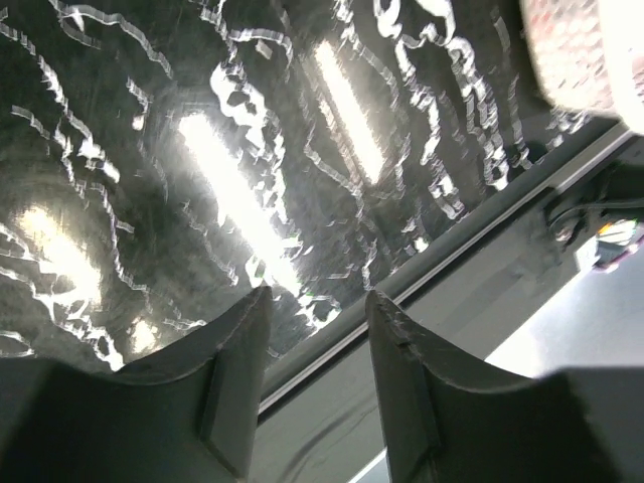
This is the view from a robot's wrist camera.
- fingertips to the white basket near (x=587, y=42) along approach axis: 22.2 centimetres
- the white basket sideways distance from gripper: right by 19.7 centimetres
